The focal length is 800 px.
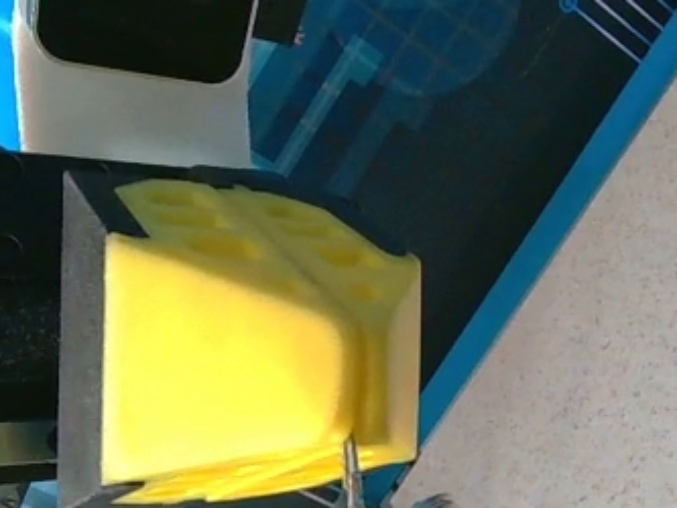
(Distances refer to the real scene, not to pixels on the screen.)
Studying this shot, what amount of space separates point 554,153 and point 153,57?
26.34 inches

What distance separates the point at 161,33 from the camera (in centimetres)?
16.0

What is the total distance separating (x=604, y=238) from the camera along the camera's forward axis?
0.657 meters

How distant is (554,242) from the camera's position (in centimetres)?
75.0

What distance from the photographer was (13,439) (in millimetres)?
158

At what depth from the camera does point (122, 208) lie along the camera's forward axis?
120 millimetres

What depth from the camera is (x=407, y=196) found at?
2.493 ft

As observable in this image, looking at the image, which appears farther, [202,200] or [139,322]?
[202,200]

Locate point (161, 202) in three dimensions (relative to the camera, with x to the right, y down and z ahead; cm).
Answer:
(-2.8, -0.8, 12.8)

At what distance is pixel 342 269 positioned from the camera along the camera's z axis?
0.114 metres

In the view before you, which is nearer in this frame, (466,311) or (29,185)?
(29,185)

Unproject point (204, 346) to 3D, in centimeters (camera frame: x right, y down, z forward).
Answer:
(-1.7, 1.2, 10.1)

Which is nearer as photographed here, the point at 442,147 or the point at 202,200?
the point at 202,200

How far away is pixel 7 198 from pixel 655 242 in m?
0.543

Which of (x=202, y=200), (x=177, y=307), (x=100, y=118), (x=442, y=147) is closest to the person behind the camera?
(x=177, y=307)

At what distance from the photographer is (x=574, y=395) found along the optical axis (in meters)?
0.587

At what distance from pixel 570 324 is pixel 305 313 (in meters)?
0.576

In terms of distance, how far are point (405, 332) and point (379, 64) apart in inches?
25.22

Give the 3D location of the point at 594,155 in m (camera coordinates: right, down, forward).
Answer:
(0.248, -0.095, 0.769)

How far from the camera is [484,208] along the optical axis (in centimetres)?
77.9

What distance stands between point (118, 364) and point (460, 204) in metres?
0.687

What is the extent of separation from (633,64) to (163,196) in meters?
0.736

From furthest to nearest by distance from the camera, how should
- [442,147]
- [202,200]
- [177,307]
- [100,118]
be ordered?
[442,147] → [100,118] → [202,200] → [177,307]
